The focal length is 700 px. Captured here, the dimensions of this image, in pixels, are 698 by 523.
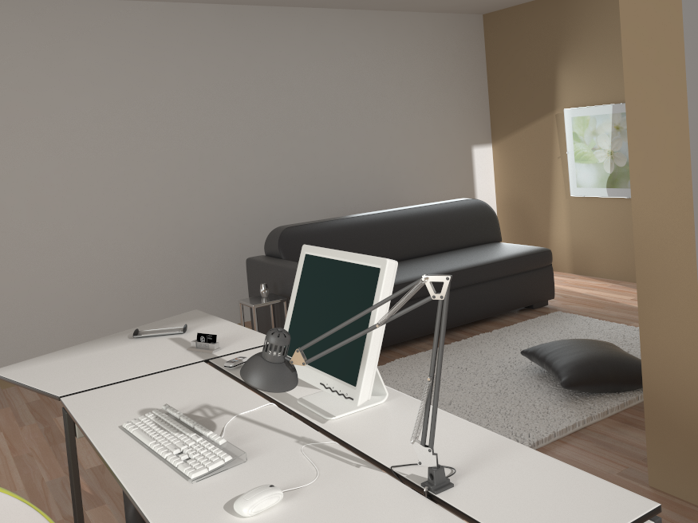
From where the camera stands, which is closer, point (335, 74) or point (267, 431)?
point (267, 431)

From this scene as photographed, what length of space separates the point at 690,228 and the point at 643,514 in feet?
4.61

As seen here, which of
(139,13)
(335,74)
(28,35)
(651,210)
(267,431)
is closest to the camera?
(267,431)

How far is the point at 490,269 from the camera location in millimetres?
5155

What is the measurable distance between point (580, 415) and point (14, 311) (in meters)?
3.79

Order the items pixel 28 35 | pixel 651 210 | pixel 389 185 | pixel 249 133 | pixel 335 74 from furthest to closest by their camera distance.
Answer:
1. pixel 389 185
2. pixel 335 74
3. pixel 249 133
4. pixel 28 35
5. pixel 651 210

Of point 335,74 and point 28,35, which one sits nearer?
point 28,35

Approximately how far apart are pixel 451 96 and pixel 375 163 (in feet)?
3.78

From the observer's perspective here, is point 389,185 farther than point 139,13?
Yes

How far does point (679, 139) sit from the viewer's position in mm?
2437

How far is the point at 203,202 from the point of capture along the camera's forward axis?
18.5 feet

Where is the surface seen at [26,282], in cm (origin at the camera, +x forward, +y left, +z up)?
(504, 226, -14)

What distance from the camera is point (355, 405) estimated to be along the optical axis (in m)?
1.84

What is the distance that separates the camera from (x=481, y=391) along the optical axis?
3874mm

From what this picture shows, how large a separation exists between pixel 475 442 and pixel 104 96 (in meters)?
4.34

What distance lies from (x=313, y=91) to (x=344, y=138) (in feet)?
1.69

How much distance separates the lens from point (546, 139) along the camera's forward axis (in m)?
6.63

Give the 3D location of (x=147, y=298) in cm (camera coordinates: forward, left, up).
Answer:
(551, 154, -28)

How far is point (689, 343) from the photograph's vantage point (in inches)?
101

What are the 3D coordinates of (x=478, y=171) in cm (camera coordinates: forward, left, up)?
(719, -134, 93)

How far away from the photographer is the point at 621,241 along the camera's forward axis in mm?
6133

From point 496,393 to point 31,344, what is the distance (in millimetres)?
3280

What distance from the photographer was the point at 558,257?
6791 millimetres
